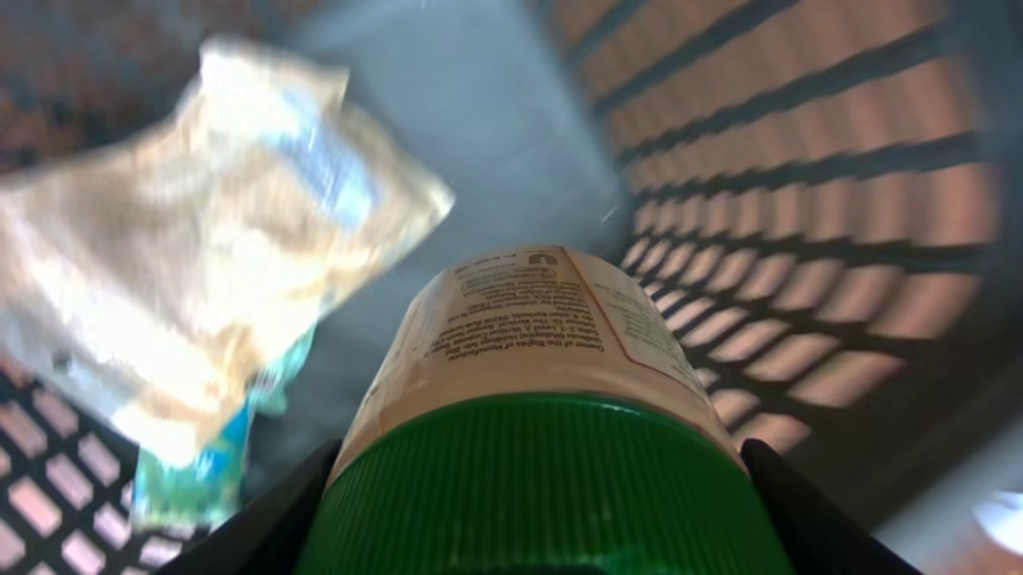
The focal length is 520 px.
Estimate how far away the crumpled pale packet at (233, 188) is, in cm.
26.7
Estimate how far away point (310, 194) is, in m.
0.285
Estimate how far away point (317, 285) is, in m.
0.292
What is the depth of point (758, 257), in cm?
24.6
